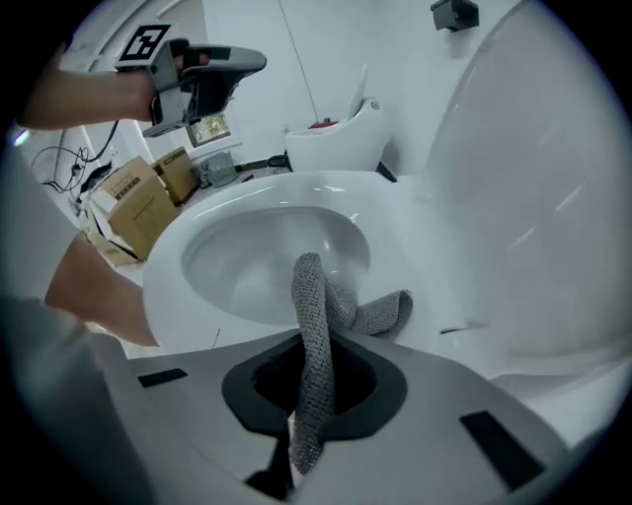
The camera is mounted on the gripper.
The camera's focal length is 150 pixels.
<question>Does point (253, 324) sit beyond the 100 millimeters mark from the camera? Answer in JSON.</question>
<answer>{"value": true}</answer>
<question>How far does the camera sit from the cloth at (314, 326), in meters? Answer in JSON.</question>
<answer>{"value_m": 0.086}</answer>
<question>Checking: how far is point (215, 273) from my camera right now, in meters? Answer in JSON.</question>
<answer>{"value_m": 0.295}</answer>
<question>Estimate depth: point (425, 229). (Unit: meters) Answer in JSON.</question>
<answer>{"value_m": 0.212}</answer>
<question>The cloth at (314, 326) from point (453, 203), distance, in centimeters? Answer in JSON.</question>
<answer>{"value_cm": 28.5}</answer>
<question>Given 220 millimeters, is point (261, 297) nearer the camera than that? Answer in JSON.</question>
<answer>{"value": false}</answer>
